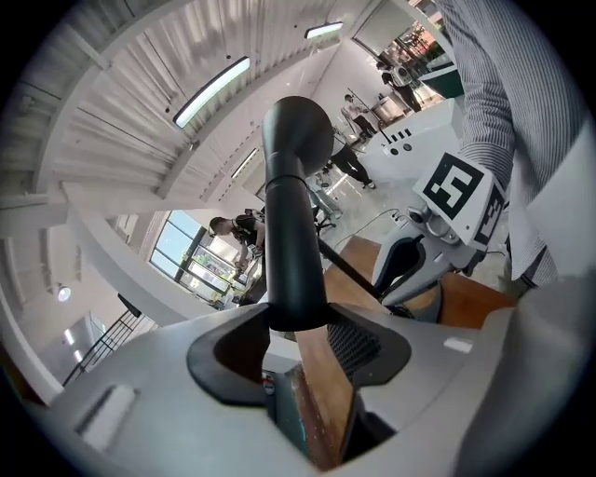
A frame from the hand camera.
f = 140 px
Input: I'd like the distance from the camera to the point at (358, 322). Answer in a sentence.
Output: The z-distance from the camera to the point at (358, 322) is 6 cm.
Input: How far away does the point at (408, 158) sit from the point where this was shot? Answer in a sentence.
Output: From the lens, the point at (408, 158) is about 141 cm away.
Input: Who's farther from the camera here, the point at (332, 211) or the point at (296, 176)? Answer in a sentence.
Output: Ranking the point at (332, 211) and the point at (296, 176) by depth, the farther comes out as the point at (332, 211).
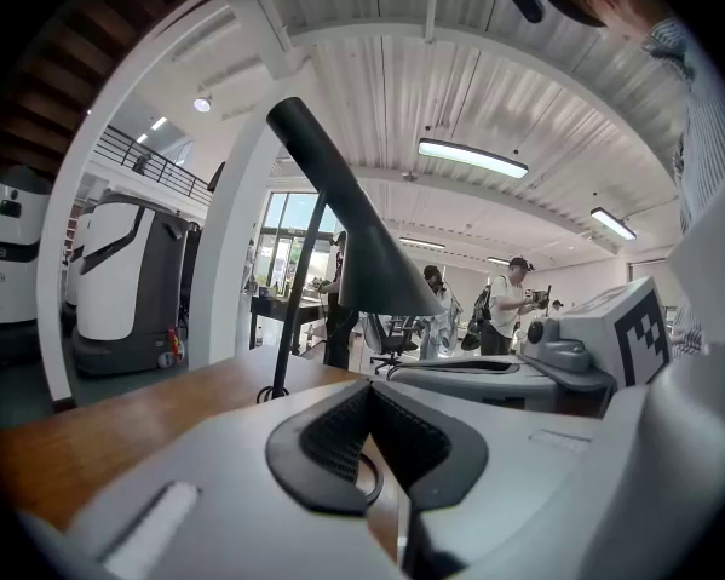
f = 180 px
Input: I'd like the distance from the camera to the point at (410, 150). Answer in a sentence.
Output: The z-distance from the camera to the point at (410, 150) is 194 cm.
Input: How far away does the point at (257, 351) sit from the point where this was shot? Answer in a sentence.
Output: From the lens, the point at (257, 351) is about 70 cm away.
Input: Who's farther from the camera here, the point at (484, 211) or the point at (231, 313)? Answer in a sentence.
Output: Ranking the point at (484, 211) and the point at (231, 313) by depth, the farther comes out as the point at (484, 211).
